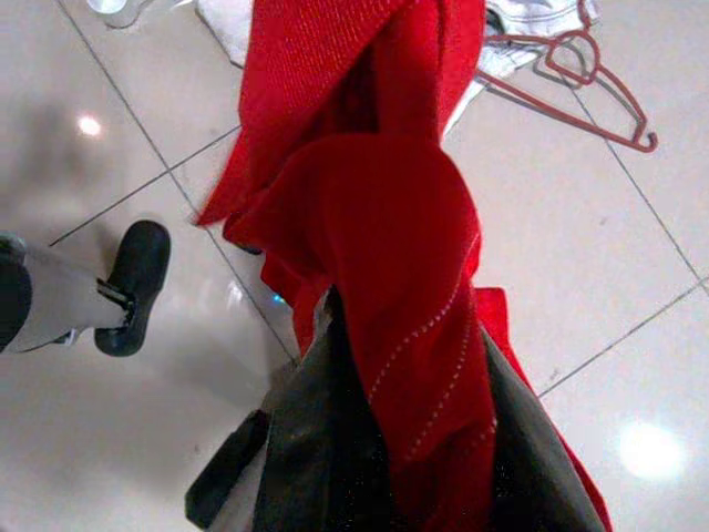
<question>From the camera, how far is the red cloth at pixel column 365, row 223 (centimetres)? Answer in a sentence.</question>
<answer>I'd estimate 6.2 cm.</answer>
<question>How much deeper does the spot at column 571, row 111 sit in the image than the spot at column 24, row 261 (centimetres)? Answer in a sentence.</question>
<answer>Depth difference is 32.6 cm.</answer>
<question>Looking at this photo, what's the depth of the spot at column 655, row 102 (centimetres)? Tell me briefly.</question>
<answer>Estimated at 67.9 cm.</answer>
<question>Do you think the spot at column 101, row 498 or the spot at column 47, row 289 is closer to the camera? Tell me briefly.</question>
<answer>Going with the spot at column 47, row 289.</answer>
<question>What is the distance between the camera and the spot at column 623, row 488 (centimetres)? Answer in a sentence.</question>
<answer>It's roughly 66.4 cm from the lens.</answer>
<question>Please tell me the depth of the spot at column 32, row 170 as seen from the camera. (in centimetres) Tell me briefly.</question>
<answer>Close to 64.5 cm.</answer>
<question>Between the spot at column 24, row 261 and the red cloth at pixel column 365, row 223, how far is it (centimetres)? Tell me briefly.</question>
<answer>approx 38.1 cm</answer>
